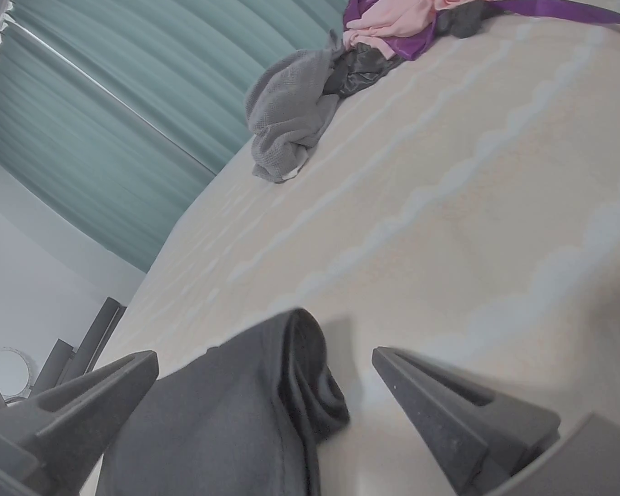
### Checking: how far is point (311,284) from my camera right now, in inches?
roughly 6.2 in

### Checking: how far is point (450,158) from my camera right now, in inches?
roughly 5.2 in

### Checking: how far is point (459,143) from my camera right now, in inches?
roughly 5.2 in

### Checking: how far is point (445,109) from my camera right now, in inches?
roughly 6.2 in

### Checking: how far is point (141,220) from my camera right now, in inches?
roughly 72.4 in

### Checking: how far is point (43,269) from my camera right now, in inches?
roughly 59.3 in

